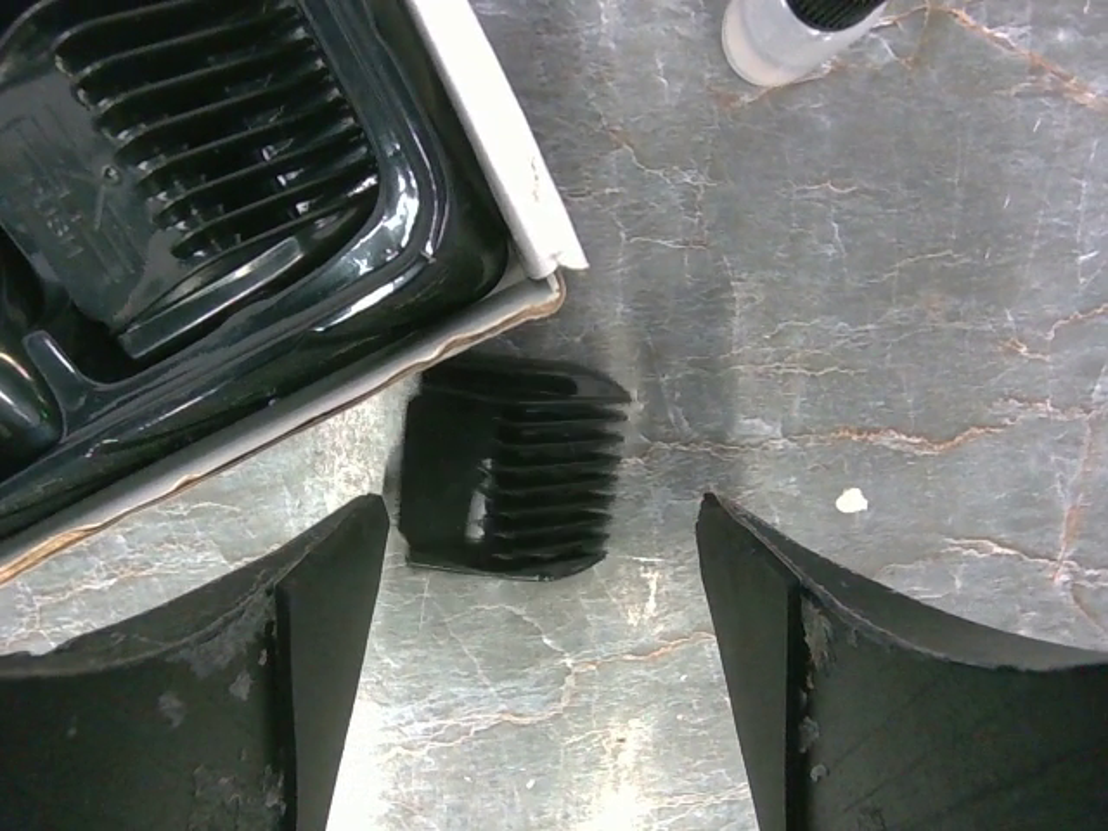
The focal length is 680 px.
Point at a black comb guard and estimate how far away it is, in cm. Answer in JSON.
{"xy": [513, 440], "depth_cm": 14.5}
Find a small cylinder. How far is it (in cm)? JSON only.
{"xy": [774, 38], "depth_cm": 11.6}
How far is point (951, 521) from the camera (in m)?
0.160
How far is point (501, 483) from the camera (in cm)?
14.6
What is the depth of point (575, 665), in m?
0.169
